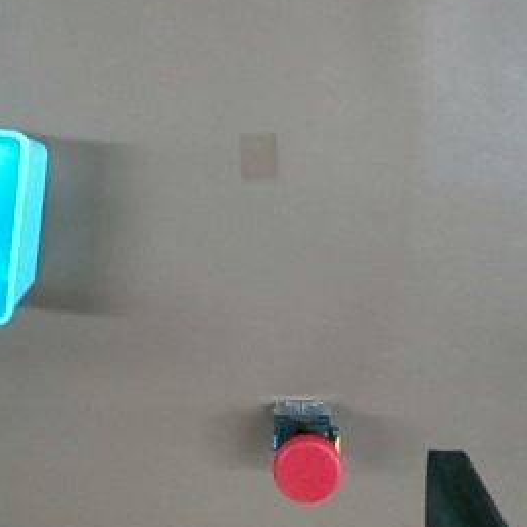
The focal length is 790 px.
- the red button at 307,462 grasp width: 37mm
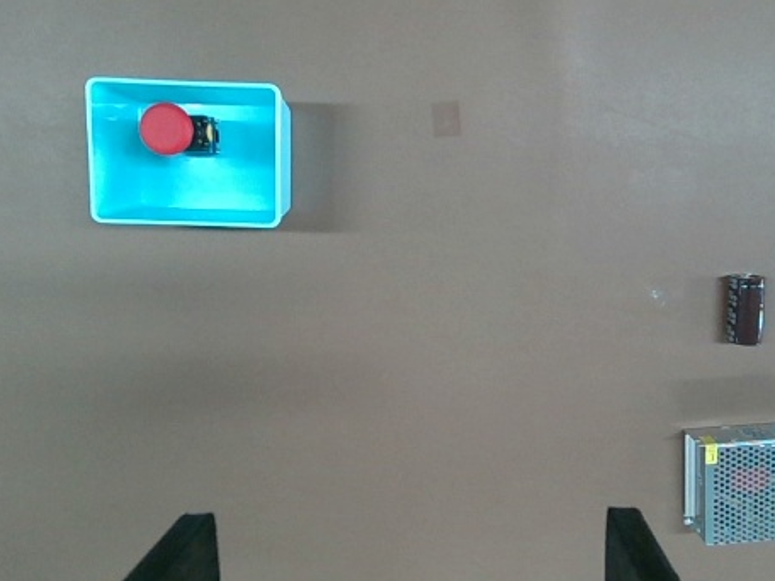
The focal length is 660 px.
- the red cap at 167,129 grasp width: 39mm
